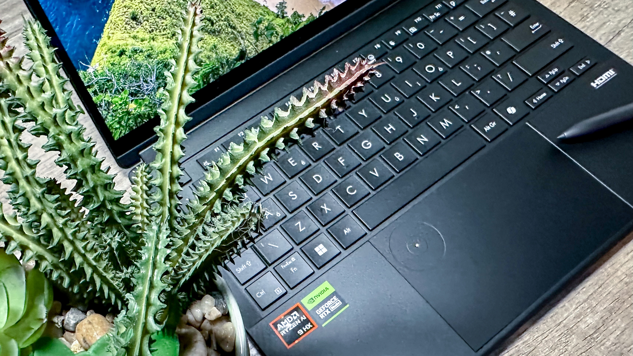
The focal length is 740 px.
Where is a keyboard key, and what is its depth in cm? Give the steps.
Pixel: (418, 178)
Edge pixels: (360, 220), (478, 135)
Size in pixels = √((478 − 360)² + (220 − 135)²) = 145 px
True size ≈ 9.1 cm
Distance = focal length × true size / size in pixels = 740 × 9.1 / 145 = 46.4 cm
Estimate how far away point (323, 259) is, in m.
0.433
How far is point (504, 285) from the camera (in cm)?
42.4
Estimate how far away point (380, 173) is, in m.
0.463
